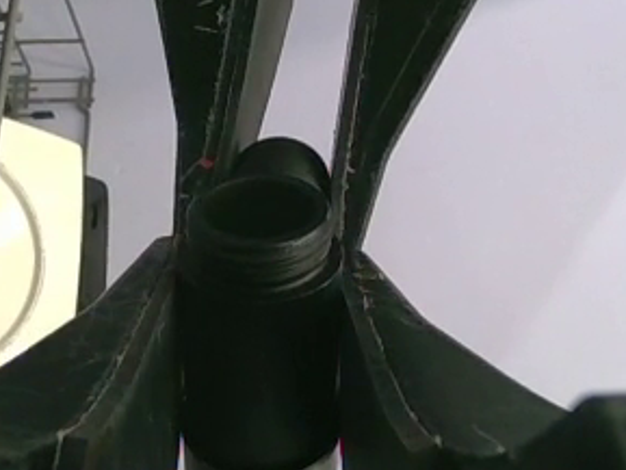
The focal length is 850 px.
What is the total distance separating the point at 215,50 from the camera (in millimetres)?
155

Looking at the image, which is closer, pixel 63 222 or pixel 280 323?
pixel 280 323

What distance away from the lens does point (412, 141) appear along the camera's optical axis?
855mm

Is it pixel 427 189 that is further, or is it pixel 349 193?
pixel 427 189

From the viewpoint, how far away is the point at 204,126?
15.9cm

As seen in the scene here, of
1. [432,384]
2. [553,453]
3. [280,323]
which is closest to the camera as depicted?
[553,453]

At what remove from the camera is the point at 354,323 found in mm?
105

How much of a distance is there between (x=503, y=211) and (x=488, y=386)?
768 millimetres

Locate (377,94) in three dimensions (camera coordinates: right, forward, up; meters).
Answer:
(0.012, 0.155, 0.026)

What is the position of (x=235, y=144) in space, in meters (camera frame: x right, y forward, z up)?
(-0.015, 0.161, 0.017)

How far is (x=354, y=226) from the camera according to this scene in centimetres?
16.2

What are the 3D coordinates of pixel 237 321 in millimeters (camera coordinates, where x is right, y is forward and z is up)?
(-11, 118, -12)

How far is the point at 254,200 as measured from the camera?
12.5 centimetres

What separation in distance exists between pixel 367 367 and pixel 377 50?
0.254 feet

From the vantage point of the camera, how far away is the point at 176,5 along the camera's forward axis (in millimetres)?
153

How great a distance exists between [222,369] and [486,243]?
723 mm

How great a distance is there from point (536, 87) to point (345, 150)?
761 millimetres

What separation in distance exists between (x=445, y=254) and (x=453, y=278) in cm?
2.4

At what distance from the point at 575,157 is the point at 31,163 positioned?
21.03 inches

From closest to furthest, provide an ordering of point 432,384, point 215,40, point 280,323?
point 432,384, point 280,323, point 215,40

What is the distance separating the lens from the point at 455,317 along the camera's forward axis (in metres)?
0.800

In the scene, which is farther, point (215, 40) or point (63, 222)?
point (63, 222)

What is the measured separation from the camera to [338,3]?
0.900 meters
